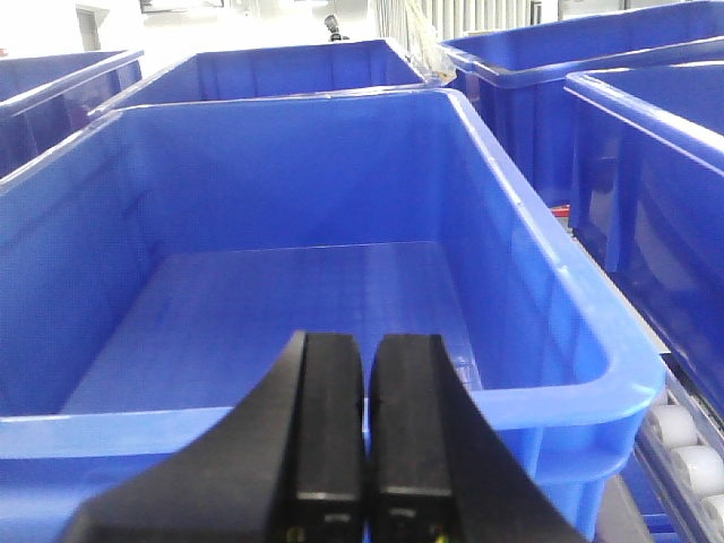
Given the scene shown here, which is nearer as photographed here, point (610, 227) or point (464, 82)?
point (610, 227)

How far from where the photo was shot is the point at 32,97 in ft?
2.10

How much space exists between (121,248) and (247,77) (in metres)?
0.52

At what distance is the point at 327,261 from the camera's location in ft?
1.83

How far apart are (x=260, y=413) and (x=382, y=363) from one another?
0.083ft

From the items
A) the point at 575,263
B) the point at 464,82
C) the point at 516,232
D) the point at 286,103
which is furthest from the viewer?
the point at 464,82

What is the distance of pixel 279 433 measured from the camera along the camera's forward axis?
80mm

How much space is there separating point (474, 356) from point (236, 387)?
0.17m

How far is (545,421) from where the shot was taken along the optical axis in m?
0.15

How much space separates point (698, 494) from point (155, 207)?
0.49 m

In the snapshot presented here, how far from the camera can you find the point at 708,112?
569 millimetres

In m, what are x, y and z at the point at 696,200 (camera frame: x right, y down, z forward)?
(0.228, -0.030, 0.370)

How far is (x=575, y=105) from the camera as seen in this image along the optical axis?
1.983ft

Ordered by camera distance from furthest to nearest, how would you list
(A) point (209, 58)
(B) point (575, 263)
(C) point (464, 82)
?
(A) point (209, 58) → (C) point (464, 82) → (B) point (575, 263)

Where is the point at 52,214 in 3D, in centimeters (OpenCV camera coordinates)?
(-20.4, -2.2, 38.8)

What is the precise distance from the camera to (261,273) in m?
0.55

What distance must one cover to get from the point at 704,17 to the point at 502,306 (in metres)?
0.87

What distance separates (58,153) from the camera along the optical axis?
16.09 inches

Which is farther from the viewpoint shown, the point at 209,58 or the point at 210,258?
the point at 209,58

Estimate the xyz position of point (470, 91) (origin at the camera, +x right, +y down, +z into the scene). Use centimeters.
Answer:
(15.8, -20.3, 73.2)

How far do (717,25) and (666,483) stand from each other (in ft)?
2.78

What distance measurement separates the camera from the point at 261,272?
0.55 meters

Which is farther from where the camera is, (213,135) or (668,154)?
(213,135)
